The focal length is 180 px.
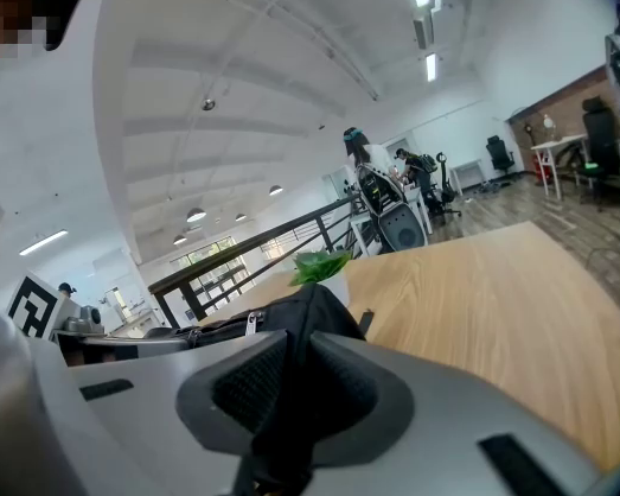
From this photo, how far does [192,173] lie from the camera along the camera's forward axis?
12.475ft

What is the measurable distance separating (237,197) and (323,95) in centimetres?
394.3

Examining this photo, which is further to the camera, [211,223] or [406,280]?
[211,223]

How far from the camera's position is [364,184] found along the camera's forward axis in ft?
4.67

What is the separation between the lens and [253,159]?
4956mm

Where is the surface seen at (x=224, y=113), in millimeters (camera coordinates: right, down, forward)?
(-1646, -2658, 2784)

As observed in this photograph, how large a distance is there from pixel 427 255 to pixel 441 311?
25.1cm

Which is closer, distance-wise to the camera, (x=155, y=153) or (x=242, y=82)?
(x=242, y=82)

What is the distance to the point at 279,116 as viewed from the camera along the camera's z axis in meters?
3.69

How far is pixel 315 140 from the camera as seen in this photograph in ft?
17.59

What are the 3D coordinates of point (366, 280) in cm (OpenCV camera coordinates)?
(16.5, 9.4, 50.4)

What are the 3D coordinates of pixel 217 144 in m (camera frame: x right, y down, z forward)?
(-2.158, -2.460, 3.546)

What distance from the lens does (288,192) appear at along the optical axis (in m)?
5.81

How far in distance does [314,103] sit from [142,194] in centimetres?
470.7

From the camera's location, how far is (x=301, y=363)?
0.10 m

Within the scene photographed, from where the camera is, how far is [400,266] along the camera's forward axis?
49.1 cm

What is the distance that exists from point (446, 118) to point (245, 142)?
17.031 feet

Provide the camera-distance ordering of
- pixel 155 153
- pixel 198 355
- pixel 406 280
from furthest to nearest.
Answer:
pixel 155 153
pixel 406 280
pixel 198 355

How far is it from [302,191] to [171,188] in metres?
3.92

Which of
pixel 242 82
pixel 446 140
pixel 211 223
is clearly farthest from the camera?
pixel 211 223

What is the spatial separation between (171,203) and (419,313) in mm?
5809

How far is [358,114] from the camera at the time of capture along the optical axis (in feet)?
14.49
